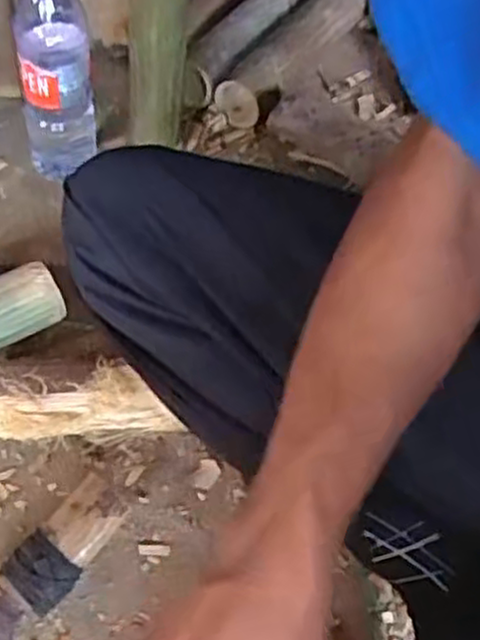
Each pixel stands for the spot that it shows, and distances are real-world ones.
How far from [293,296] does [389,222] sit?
4.53 inches

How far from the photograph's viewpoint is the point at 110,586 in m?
0.572

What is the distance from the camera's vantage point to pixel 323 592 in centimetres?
31.2

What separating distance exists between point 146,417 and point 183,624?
12.25 inches

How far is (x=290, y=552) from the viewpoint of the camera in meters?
0.315

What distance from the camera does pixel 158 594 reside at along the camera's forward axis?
0.575 meters

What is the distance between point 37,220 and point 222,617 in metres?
0.565

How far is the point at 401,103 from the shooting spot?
0.918 metres

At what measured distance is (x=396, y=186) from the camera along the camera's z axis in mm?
378

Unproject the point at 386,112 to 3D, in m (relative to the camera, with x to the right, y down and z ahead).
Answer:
(0.159, -0.228, 0.911)

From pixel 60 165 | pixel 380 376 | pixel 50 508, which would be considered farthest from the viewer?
pixel 60 165

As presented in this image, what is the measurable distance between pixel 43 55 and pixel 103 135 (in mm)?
175

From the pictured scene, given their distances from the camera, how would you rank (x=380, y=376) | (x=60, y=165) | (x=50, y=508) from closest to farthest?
(x=380, y=376), (x=50, y=508), (x=60, y=165)

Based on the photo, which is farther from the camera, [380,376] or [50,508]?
[50,508]

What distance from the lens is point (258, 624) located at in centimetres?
30.3

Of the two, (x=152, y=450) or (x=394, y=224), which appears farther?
(x=152, y=450)

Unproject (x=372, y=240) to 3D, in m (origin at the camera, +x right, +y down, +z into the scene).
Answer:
(0.061, -0.036, 0.375)

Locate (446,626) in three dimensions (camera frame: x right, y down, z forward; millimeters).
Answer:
(122, 185, 459)

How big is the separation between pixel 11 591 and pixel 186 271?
27.6 centimetres

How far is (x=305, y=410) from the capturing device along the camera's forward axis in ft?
1.136

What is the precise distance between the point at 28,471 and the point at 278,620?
371 mm

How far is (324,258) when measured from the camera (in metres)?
0.484
